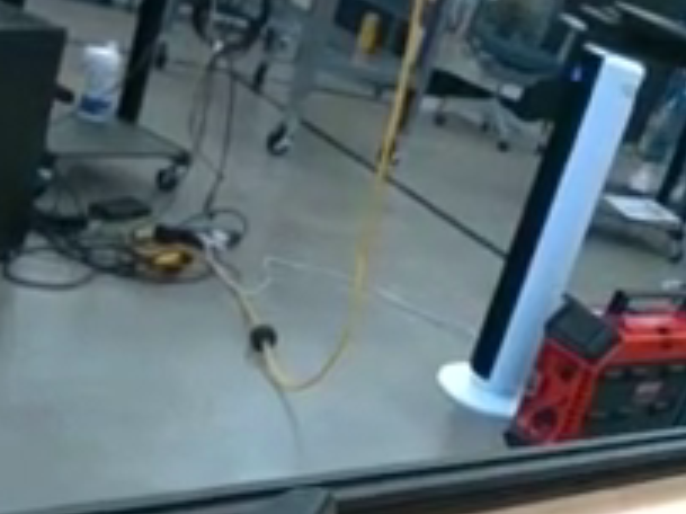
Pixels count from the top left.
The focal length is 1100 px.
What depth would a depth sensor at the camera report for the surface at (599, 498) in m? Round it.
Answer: 0.5 metres.
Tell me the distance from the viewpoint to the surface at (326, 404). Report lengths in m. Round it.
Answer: 2.4 metres.
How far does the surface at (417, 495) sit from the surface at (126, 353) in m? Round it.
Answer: 2.0 metres.
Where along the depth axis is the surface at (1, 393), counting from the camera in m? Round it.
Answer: 2.1 metres.
